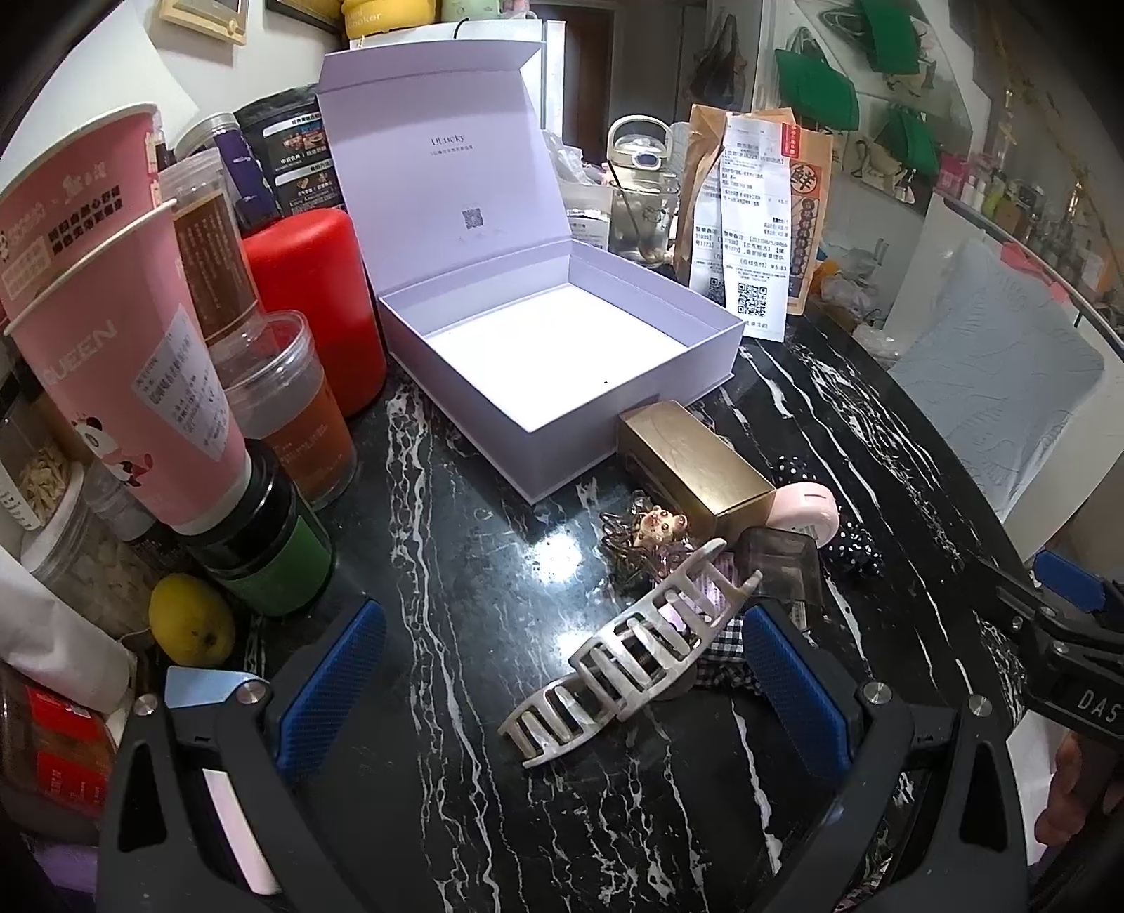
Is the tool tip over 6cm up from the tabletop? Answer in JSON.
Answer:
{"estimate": true}
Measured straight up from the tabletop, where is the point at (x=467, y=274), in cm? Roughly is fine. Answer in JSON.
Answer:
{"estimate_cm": 5}
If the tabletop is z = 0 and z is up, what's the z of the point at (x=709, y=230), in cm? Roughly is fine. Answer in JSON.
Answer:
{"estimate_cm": 9}
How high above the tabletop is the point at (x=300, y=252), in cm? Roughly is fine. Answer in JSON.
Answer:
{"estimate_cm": 14}
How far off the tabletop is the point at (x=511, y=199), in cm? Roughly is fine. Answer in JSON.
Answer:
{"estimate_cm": 11}
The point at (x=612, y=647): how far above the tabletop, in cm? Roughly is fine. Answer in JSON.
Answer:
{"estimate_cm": 5}
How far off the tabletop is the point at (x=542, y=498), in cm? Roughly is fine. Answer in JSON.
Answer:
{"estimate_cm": 0}
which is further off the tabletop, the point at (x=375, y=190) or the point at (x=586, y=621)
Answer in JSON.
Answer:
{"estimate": "point at (x=375, y=190)"}
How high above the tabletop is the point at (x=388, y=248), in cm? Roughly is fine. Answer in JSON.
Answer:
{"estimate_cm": 9}
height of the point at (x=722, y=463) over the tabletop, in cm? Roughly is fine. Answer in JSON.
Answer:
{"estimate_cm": 5}
